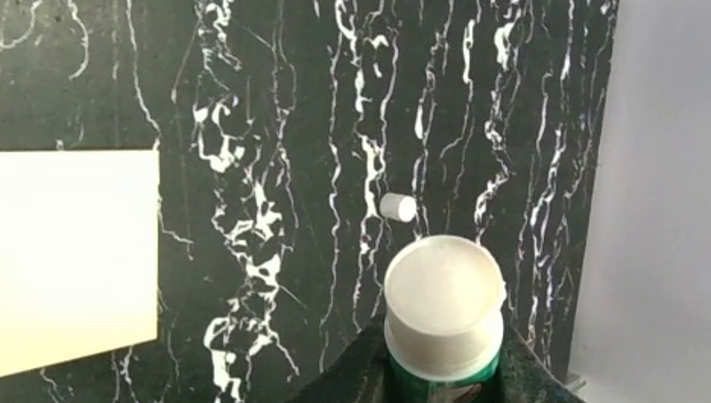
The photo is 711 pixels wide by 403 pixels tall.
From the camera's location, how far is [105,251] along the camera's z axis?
1.208 ft

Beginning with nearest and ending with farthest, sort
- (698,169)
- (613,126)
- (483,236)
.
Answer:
(483,236), (698,169), (613,126)

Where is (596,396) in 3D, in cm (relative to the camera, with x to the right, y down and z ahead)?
(32.9, 26.5, 84.4)

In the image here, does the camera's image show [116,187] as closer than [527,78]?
Yes

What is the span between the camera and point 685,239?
745mm

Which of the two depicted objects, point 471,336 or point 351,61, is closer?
point 471,336

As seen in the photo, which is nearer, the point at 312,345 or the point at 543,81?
the point at 312,345

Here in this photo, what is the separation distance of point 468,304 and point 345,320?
0.42 meters

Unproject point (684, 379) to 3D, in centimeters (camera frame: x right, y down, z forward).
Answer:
(41.0, 22.1, 75.6)

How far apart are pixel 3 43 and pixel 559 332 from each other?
66.9 centimetres

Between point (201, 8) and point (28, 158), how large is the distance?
0.400ft

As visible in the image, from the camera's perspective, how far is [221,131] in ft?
1.34

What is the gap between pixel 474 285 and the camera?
0.10 metres

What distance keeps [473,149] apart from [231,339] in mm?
278

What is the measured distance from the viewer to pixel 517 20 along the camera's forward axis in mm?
606

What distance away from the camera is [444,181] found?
22.43 inches

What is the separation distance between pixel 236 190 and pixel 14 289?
0.13 meters

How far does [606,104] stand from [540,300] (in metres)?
0.26

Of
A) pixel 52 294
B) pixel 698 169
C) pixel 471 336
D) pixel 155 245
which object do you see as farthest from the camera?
pixel 698 169

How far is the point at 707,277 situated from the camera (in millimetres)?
730

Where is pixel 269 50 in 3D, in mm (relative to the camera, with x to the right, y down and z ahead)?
(-50, -91, 422)

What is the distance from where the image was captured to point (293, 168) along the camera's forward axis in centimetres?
45.1

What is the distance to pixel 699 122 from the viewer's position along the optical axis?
2.378 feet
